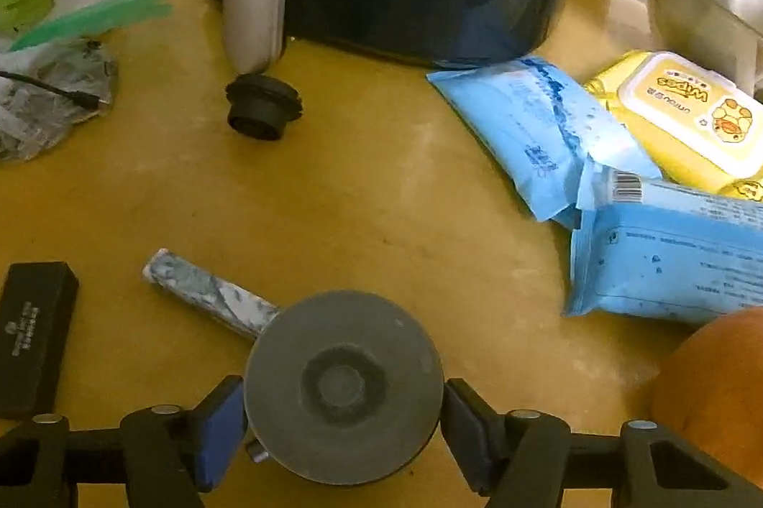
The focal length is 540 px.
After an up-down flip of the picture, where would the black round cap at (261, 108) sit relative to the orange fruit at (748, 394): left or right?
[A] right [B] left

B

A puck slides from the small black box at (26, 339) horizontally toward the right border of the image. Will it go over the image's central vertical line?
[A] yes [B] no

A

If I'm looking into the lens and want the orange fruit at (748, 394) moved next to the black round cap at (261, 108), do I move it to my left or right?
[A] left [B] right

B

